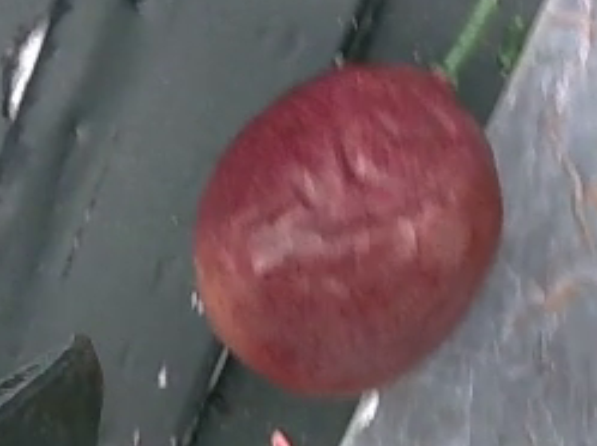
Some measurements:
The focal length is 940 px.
sensor-to-round dark red fruit distance = 16 cm.
width across the round dark red fruit = 6 cm.
the black rail distance from lens = 20 cm.
